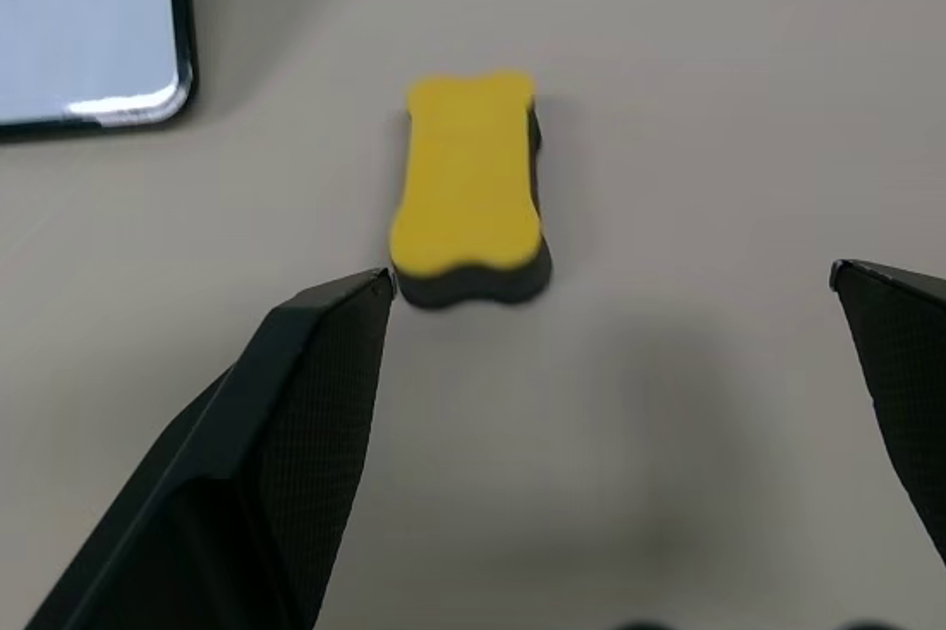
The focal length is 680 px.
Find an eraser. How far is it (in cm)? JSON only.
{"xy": [467, 189], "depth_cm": 17.1}
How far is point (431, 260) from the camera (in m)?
0.16
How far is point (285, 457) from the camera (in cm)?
6.5
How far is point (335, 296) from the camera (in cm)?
8.2
